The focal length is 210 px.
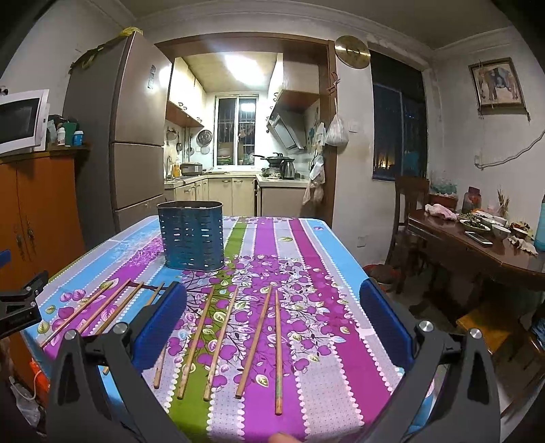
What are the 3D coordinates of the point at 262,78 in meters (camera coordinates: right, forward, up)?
(-0.172, 2.606, 2.241)

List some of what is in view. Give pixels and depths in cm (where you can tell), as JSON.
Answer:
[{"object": "blue perforated metal utensil holder", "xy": [191, 235], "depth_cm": 40.6}, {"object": "dark wooden side table", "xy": [477, 252]}]

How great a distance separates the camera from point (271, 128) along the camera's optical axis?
3199 millimetres

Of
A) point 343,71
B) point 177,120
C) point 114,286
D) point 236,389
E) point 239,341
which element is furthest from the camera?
point 177,120

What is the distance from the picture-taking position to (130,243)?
545mm

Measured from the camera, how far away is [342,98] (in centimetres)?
140.2

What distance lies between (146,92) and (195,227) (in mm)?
1145

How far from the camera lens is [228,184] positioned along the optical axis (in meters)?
3.199

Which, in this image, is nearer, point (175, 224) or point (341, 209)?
point (175, 224)

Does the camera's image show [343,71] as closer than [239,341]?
No

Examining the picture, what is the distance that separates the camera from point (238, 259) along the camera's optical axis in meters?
0.495

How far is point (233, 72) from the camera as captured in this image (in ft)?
7.781

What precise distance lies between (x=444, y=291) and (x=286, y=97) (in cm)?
228.7

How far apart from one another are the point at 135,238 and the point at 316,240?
0.592m

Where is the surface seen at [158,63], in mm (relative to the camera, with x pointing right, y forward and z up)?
(-771, 916, 1081)

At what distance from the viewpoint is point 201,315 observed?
0.979ft

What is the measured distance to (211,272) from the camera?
0.431 metres

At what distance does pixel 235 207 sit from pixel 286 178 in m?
1.356
